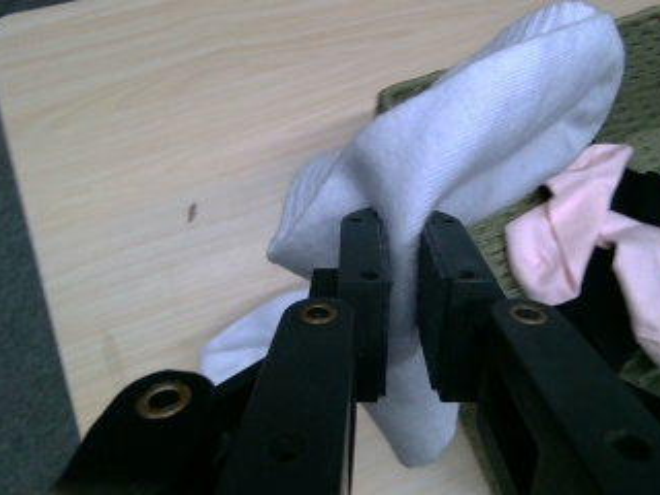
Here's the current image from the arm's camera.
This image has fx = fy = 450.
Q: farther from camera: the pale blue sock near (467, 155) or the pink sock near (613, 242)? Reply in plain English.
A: My answer is the pink sock.
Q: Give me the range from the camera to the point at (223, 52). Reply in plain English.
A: Maybe 394 mm.
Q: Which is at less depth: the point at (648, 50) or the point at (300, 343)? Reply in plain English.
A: The point at (300, 343).
